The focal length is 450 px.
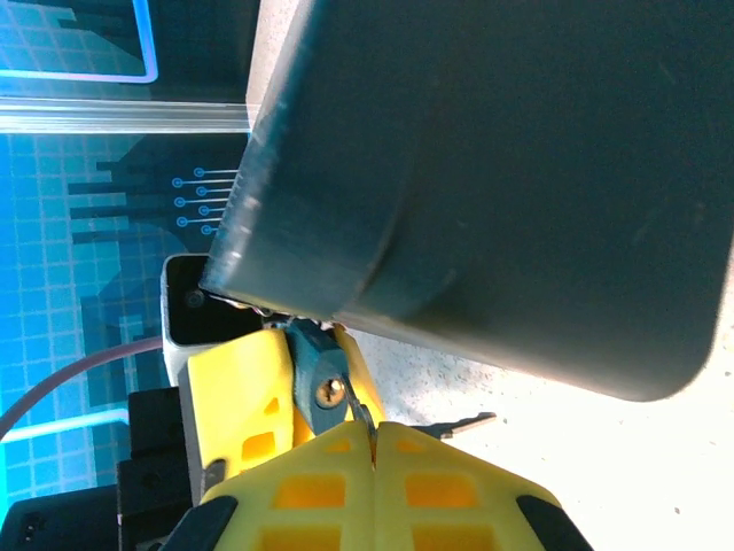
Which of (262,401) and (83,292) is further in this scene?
(83,292)

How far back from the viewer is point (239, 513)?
0.060 m

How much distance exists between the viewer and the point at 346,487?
0.068 meters

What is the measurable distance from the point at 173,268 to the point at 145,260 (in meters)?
0.639

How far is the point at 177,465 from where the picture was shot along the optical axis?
166mm

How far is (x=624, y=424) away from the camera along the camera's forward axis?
0.466ft

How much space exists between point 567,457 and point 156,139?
848mm

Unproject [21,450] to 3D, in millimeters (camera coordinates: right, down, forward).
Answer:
(-506, 248, 647)

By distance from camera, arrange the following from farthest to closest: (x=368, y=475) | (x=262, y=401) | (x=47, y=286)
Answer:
(x=47, y=286) → (x=262, y=401) → (x=368, y=475)

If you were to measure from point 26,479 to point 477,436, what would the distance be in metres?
0.722

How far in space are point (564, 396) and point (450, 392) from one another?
8.4cm

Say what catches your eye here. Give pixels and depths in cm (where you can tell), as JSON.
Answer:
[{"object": "thin silver key", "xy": [359, 411]}, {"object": "tiny bluish metal padlock", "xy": [312, 373], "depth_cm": 11.3}]

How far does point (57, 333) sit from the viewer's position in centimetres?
69.5

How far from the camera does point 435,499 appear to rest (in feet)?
0.235

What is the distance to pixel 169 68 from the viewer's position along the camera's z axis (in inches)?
28.08

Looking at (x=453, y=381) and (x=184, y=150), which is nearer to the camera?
(x=453, y=381)

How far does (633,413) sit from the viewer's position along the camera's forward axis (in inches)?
5.46

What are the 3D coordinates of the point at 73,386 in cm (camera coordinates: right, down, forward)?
(-45.5, 16.4, 68.6)
